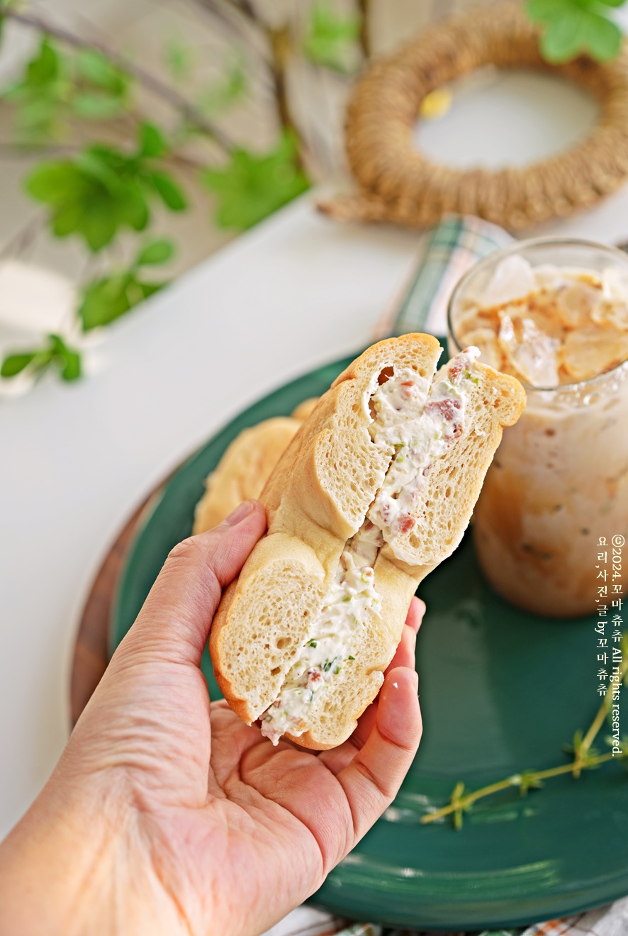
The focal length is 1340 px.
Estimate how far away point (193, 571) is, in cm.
32.1
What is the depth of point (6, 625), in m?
0.454
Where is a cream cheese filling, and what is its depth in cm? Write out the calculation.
Position in the image: (386, 518)
Edges: (274, 743), (471, 347)
Size in pixels = √((471 − 274)² + (743 − 347)²) = 442 px
True size ≈ 10.6 cm
Distance = focal length × true size ÷ size in pixels = 1340 × 10.6 ÷ 442 = 32.1 cm
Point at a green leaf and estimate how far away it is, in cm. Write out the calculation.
Position in the image: (256, 184)
Edges: (217, 207), (295, 160)
Size in pixels = √((295 − 217)² + (207 − 160)²) = 91 px
True size ≈ 4.3 cm
Distance = focal length × true size ÷ size in pixels = 1340 × 4.3 ÷ 91 = 63.3 cm
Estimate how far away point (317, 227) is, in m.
0.583
